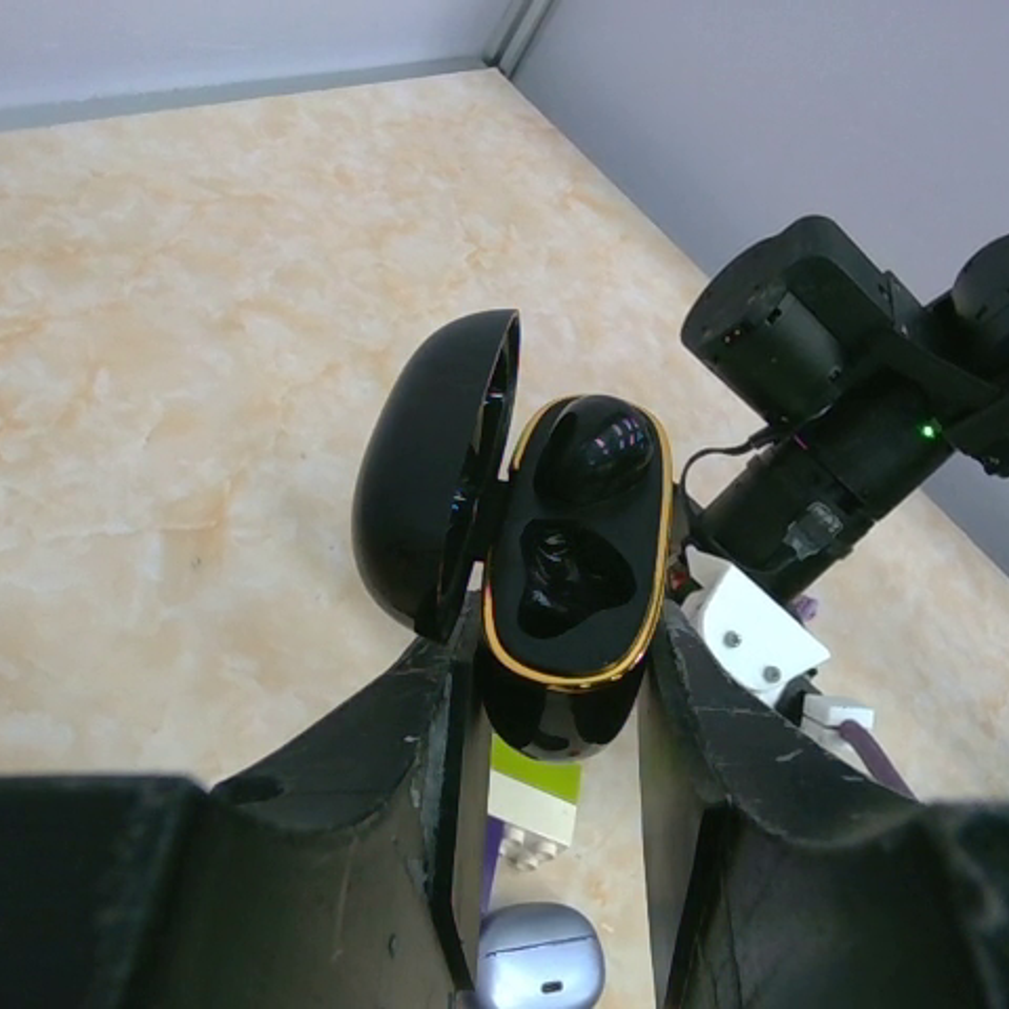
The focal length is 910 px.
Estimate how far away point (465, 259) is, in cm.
63.7
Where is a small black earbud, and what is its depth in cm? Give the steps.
Position in the image: (600, 452)
Opposite edges: (546, 436), (645, 473)
Size in the image = √((645 - 546)² + (473 - 436)²) = 106 px
Real size ≈ 1.4 cm
Distance from the camera = focal length · real size / size in the image = 910 · 1.4 / 106 = 12.0 cm
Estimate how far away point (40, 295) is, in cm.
43.9
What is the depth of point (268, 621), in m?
0.41
